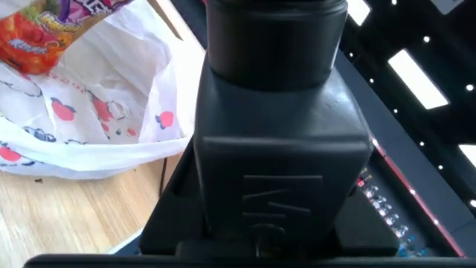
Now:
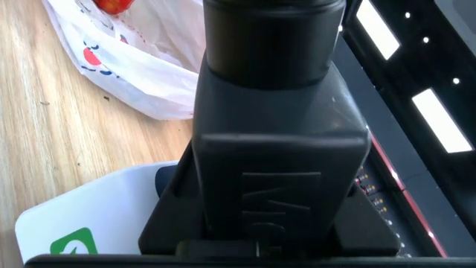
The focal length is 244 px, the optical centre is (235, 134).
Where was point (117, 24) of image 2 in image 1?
[47, 85]
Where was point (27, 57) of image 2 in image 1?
out of view
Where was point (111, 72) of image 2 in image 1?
[34, 161]
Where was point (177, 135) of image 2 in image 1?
[132, 179]
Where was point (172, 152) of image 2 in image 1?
[125, 200]
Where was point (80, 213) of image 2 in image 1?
out of view
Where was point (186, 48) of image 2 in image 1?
[134, 77]
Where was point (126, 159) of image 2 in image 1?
[67, 239]
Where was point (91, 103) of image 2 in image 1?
[19, 197]
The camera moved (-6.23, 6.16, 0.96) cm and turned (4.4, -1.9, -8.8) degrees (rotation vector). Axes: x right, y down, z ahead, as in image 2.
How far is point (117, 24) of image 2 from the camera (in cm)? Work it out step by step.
In image 1: (47, 85)
Lens distortion: small
With the camera's turn undone = (47, 85) rotated by (-4.4, 1.9, 8.8) degrees = (70, 79)
Parallax in y = 79 - 24 = 55 px
Pixels from centre = 79 - 134 = -55 px
Depth = (focal length × move down - pixels from centre × move ahead) / parallax = (244 × 6.16 - (-55) × 0.96) / 55 = (1503.04 - (-52.8)) / 55 = 1555.84 / 55 = 28.3 cm
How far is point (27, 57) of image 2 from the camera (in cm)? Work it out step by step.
In image 1: out of view, so can't triangulate
Depth by eye ≈ 14.9 cm
